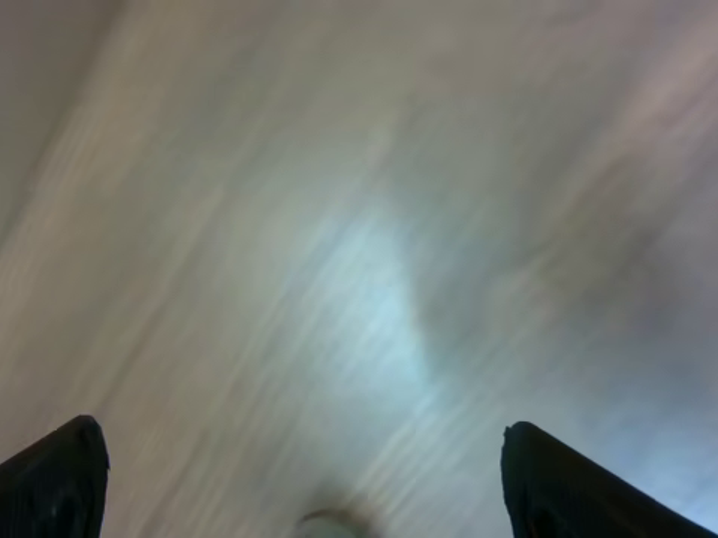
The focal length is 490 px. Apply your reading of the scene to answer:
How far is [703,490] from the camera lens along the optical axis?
1.009 feet

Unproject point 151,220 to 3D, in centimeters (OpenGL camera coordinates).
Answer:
(-16.9, 4.0, -38.1)

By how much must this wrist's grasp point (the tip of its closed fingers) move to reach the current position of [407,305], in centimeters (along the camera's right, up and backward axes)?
(4.2, 0.9, -24.6)

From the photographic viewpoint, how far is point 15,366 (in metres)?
0.411

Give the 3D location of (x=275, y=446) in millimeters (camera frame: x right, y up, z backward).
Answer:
(-63, -134, -362)

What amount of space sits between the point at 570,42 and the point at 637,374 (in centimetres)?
21.2

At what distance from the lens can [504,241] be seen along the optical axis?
0.327 meters

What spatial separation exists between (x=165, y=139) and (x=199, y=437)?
24.0 cm

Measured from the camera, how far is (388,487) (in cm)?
34.6

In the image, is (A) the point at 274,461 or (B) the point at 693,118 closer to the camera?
(B) the point at 693,118

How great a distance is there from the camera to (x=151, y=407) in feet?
1.258

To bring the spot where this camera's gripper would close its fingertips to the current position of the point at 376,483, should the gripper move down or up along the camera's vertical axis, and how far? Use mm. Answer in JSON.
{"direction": "down", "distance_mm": 118}

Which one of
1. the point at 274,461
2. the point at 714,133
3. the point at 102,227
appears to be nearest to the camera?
the point at 714,133

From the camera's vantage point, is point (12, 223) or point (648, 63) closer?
point (648, 63)

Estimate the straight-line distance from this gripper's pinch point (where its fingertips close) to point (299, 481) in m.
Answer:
0.294

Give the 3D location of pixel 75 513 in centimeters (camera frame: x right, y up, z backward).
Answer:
(-5.1, -4.4, -8.2)

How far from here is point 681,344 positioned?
0.308 m

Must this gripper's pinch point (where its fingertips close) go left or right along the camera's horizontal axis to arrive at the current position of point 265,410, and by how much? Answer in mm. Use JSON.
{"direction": "left", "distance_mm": 63}

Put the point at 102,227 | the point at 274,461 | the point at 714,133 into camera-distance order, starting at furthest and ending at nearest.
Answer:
the point at 102,227 > the point at 274,461 > the point at 714,133

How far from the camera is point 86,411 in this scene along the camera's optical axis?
0.397 m

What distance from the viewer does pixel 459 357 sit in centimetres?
33.4

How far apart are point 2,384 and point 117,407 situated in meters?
0.127

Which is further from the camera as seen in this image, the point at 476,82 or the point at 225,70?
the point at 225,70

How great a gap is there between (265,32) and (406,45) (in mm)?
108

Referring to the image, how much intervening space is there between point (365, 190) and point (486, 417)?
17.5 cm

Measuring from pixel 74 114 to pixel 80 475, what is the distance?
0.405 m

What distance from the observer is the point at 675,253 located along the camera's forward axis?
308 mm
